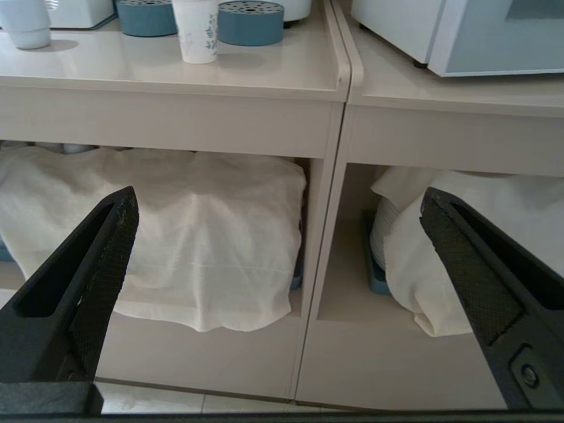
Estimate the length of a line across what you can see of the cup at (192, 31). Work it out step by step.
Real size ≈ 5.6 cm
Endpoints: (177, 31), (217, 31)
Apparent size = 217 - 177 = 40 px
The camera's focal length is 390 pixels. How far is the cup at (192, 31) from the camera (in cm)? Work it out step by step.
Depth = focal length · real size / apparent size = 390 · 5.6 / 40 = 54.6 cm
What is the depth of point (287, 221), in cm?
80.3
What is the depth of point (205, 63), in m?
0.576
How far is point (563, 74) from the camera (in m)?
0.554
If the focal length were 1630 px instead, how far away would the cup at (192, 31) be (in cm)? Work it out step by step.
Depth = focal length · real size / apparent size = 1630 · 5.6 / 40 = 228.2 cm
